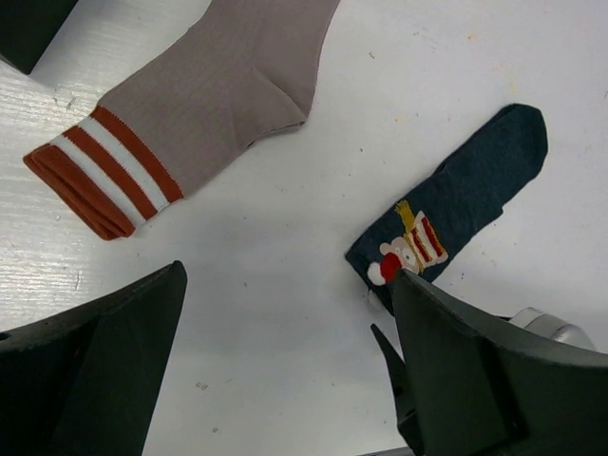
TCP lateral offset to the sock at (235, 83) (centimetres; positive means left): +4.1
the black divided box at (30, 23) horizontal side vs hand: left
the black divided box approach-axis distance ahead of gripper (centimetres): 11.4
